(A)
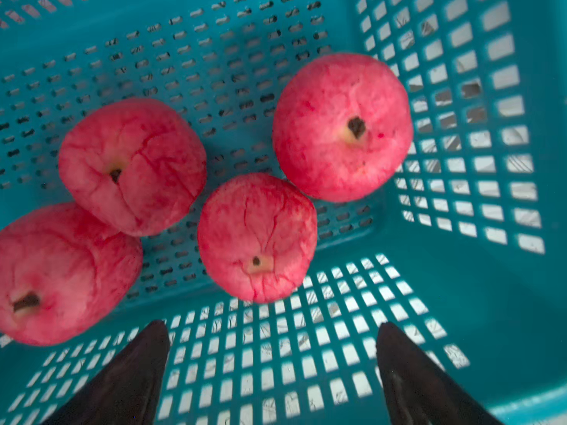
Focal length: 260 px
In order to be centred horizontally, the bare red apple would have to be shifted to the right.
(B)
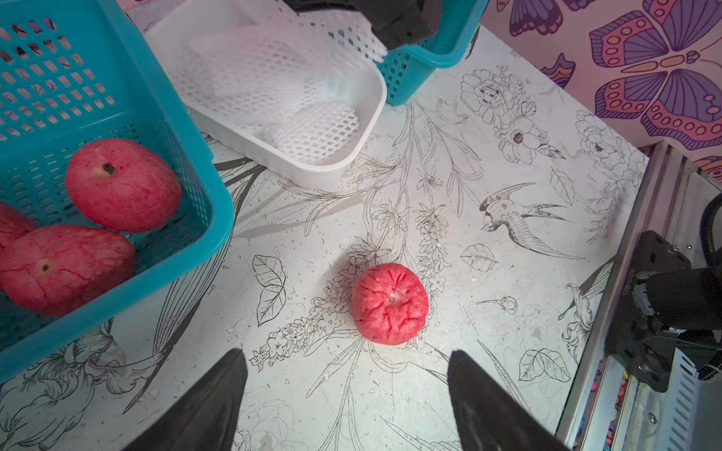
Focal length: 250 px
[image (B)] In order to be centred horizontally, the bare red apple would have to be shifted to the right.
